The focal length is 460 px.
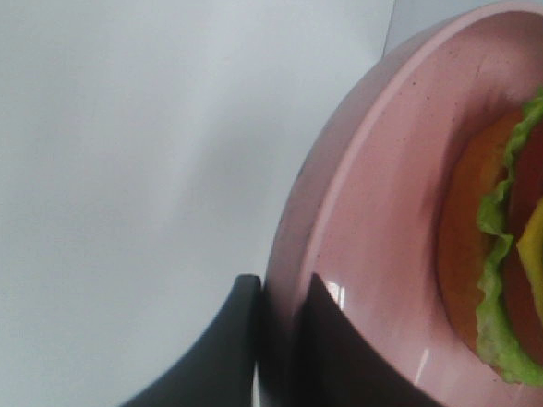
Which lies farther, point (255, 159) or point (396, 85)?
point (255, 159)

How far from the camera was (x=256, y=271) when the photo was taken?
357 mm

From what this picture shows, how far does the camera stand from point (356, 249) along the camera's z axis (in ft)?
0.484

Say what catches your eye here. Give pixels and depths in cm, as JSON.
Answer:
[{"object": "burger", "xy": [498, 259], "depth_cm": 14.2}, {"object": "pink plate", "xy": [387, 214], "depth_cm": 15.4}]

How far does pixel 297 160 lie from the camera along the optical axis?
0.386 meters

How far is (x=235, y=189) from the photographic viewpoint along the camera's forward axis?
1.133 feet

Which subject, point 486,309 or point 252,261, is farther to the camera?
point 252,261

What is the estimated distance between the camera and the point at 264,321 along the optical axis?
104 millimetres

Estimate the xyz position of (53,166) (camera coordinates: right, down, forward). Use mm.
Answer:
(-125, -21, 267)

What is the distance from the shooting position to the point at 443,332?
170mm

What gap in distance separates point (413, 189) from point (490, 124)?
0.039 meters

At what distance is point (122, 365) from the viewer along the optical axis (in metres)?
0.292

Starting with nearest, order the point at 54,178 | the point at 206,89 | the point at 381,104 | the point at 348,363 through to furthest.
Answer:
the point at 348,363, the point at 381,104, the point at 54,178, the point at 206,89

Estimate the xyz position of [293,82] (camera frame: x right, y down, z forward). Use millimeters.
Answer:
(18, -102, 386)

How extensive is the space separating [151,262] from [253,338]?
22.0 centimetres

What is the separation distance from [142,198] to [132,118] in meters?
0.052

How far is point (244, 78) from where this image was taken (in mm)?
354

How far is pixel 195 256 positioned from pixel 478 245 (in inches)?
8.34
